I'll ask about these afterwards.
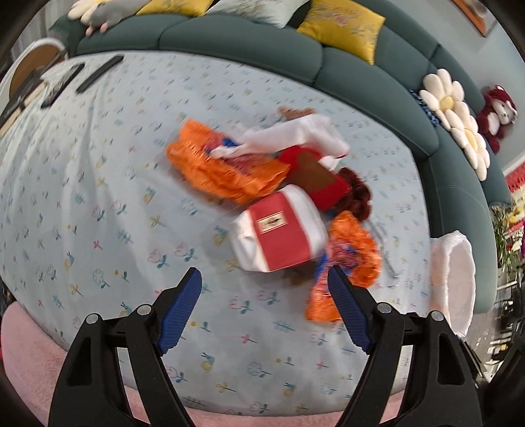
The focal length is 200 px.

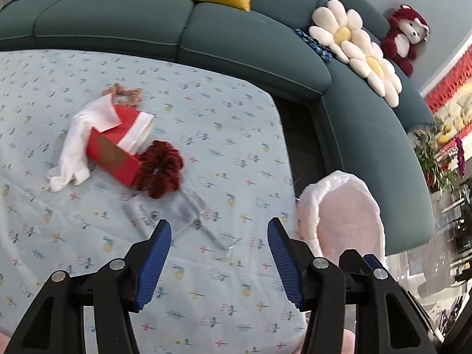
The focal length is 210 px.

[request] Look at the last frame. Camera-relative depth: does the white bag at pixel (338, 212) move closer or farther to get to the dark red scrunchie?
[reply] Closer
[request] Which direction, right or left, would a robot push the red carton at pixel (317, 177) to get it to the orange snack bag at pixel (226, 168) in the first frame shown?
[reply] Left
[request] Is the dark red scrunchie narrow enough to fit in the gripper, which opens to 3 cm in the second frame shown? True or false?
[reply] False
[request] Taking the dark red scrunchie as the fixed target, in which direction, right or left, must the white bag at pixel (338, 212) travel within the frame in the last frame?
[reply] Left
